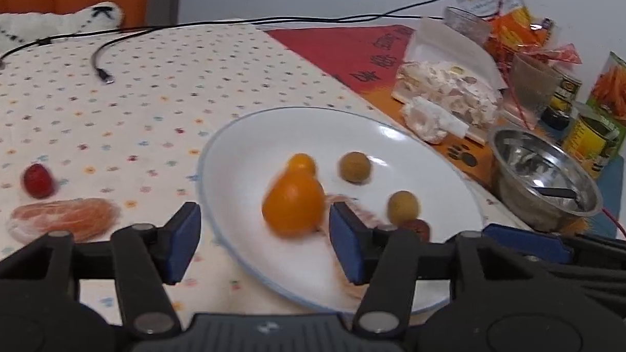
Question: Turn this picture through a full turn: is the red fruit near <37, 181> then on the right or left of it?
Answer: Left.

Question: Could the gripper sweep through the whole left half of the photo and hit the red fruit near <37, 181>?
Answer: Yes.

